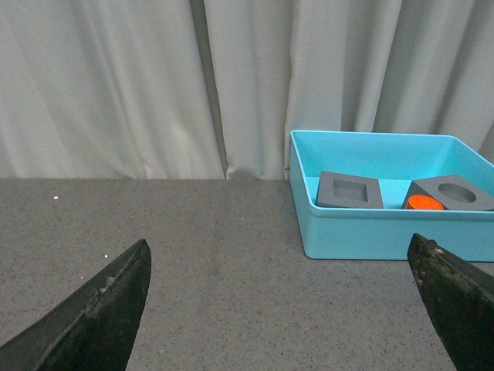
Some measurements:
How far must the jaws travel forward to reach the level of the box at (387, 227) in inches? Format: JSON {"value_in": 9.7}
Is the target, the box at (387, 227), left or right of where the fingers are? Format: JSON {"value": "right"}
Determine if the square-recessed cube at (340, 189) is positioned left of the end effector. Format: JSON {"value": false}
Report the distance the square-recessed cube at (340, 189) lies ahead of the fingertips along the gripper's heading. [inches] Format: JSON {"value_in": 13.0}
